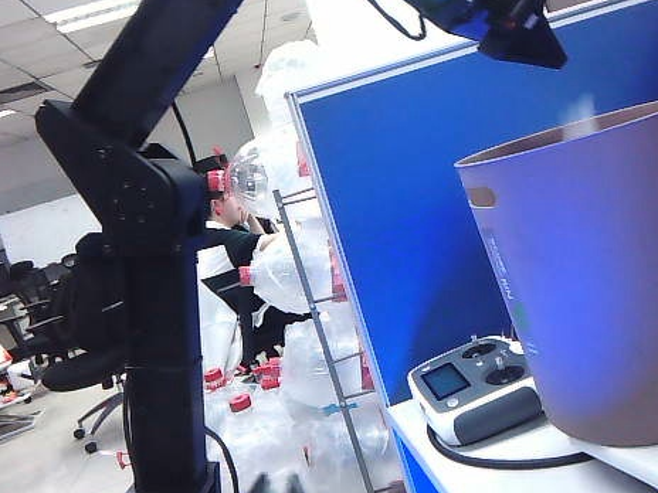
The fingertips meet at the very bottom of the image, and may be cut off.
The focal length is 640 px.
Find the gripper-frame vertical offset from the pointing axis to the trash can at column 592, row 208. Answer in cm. down: 15.5
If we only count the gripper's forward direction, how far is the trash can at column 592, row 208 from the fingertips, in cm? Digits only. 36.0
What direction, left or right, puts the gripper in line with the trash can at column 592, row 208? right
